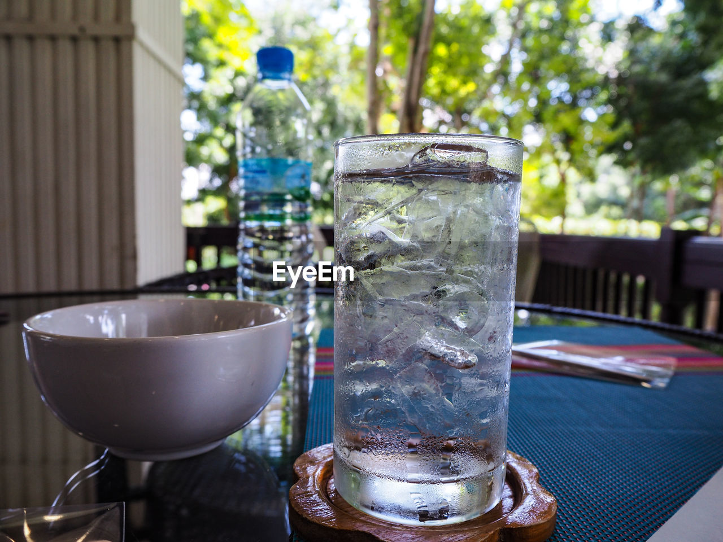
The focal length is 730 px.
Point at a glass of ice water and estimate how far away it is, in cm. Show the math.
Position in the image: (423, 322)
Edges: (418, 524), (429, 134)
Apparent span = √((429 - 418)² + (524 - 134)²) = 390 px
True span ≈ 15.0 cm
Distance = focal length · true span / apparent span = 730 · 15.0 / 390 = 28.1 cm
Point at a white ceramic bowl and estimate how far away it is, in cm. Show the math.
Position in the image: (157, 370)
Edges: (34, 374), (286, 366)
Apparent span = √((286 - 34)² + (374 - 366)²) = 252 px
True span ≈ 10.8 cm
Distance = focal length · true span / apparent span = 730 · 10.8 / 252 = 31.3 cm
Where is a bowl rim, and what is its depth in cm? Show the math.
Position in the image: (159, 338)
Edges: (22, 327), (291, 314)
Apparent span = √((291 - 22)² + (327 - 314)²) = 269 px
True span ≈ 11.7 cm
Distance = focal length · true span / apparent span = 730 · 11.7 / 269 = 31.8 cm
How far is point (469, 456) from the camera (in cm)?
27.5
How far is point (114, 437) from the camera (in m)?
0.311
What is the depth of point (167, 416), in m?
0.306
